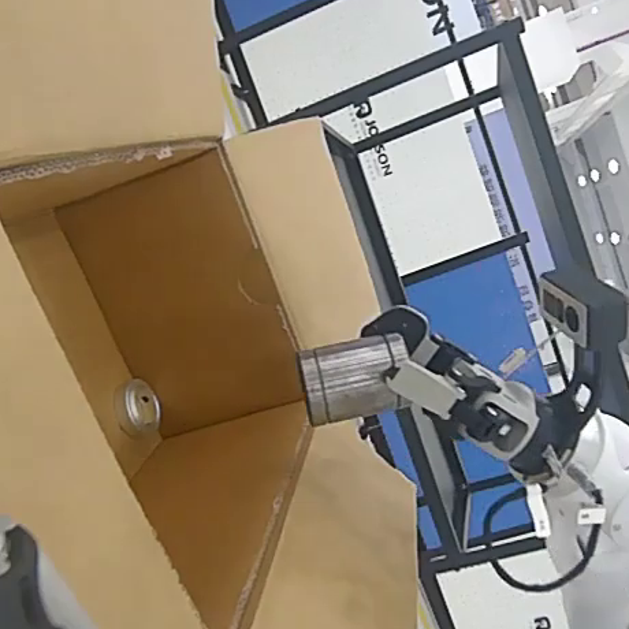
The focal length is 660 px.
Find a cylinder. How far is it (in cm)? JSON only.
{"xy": [337, 378], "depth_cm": 41.5}
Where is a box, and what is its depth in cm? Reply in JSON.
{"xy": [79, 313], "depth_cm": 52.6}
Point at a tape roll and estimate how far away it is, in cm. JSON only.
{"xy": [137, 409], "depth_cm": 55.0}
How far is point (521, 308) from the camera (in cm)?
324.3
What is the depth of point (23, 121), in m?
0.243
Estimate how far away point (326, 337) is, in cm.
58.4
